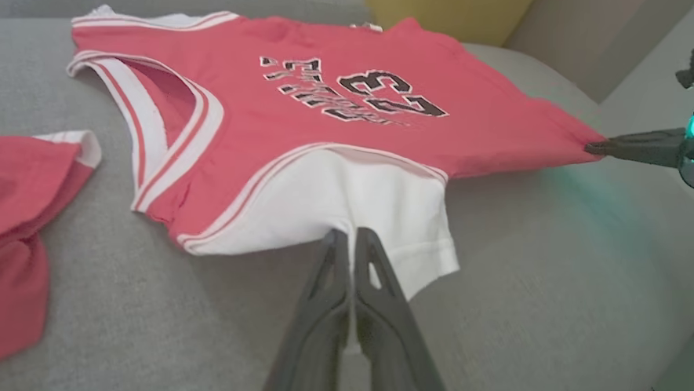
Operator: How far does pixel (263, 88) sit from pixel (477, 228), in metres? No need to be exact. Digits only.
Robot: 0.21
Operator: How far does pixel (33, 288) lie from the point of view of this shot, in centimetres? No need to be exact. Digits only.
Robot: 17
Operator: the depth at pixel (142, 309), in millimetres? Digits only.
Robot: 192
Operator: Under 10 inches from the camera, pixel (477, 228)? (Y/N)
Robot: N
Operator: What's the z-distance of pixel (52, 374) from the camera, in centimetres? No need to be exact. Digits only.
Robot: 16
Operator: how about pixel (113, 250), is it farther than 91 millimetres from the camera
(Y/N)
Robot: Y
